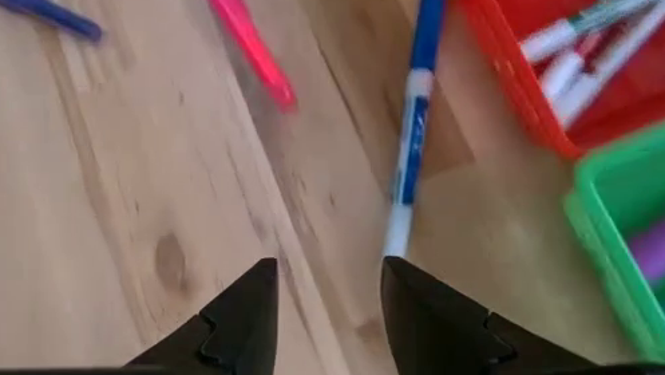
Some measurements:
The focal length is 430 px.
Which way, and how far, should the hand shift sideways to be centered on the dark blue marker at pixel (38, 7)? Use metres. 0.155 metres to the left.
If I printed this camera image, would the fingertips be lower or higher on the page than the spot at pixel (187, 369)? The fingertips are higher in the camera image.
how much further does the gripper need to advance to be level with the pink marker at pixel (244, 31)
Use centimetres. 13.1 centimetres along the approach axis.
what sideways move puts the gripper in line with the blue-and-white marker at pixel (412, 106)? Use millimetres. I'd say 42 millimetres to the right.
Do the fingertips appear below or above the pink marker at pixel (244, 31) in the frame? The fingertips appear below the pink marker at pixel (244, 31) in the frame.
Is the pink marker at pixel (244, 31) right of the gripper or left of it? Left, I think.
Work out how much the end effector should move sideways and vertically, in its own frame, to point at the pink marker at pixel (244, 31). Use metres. It's 0.034 metres to the left and 0.058 metres up in the gripper's frame.
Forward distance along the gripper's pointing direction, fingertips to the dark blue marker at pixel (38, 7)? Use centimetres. Looks like 16.8 centimetres.
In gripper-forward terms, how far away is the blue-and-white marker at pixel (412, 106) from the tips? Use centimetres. It's 9.8 centimetres.
